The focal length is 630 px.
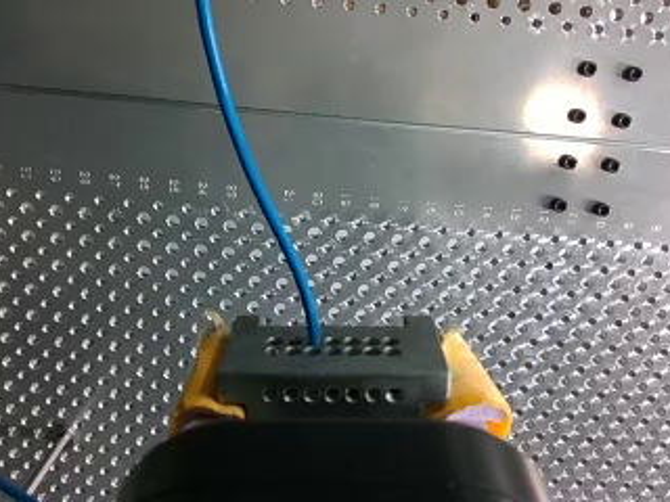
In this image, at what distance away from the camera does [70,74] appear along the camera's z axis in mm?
412

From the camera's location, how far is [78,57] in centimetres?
41.0

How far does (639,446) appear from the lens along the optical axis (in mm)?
504

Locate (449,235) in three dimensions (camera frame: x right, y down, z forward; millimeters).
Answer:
(81, -11, 449)

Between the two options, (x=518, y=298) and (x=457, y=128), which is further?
(x=518, y=298)

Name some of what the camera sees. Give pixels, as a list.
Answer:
- connector (333, 371)

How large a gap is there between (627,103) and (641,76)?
0.062 ft

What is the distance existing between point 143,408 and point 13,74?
25.5 centimetres

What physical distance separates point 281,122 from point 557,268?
223 mm

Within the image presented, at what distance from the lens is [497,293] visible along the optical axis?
1.519ft

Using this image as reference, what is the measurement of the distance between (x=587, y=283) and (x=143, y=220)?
1.060 ft

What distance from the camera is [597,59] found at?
1.371 feet

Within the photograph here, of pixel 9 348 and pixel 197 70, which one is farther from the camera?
pixel 9 348

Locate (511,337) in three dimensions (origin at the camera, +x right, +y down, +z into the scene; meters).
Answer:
(0.132, 0.065, 0.474)

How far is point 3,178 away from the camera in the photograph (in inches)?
16.95

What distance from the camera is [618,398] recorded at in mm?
490

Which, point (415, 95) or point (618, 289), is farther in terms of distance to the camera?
point (618, 289)

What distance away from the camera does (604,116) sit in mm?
429
